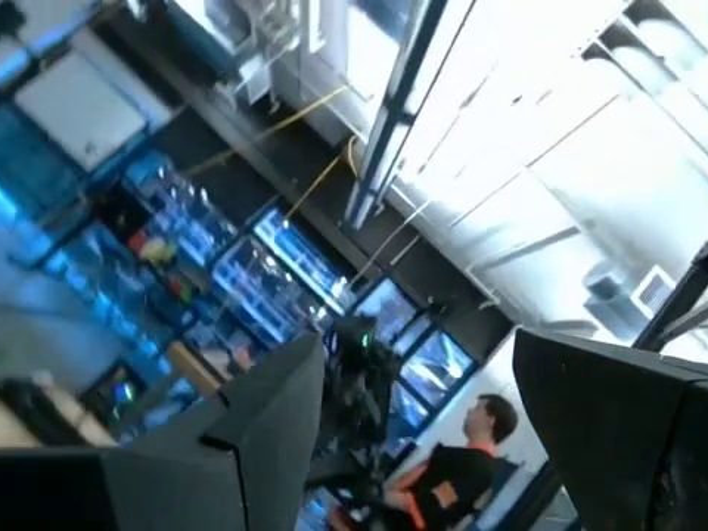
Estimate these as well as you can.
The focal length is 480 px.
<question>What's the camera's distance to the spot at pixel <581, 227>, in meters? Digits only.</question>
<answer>3.444</answer>
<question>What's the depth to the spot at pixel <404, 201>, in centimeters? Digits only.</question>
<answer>505.3</answer>
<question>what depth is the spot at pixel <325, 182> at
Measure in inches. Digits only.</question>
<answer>199.8</answer>
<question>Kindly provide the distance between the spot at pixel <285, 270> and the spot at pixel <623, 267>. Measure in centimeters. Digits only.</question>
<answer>296.6</answer>
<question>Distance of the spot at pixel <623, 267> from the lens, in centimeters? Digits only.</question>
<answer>334.1</answer>
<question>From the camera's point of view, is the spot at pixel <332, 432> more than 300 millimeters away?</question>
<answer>yes</answer>
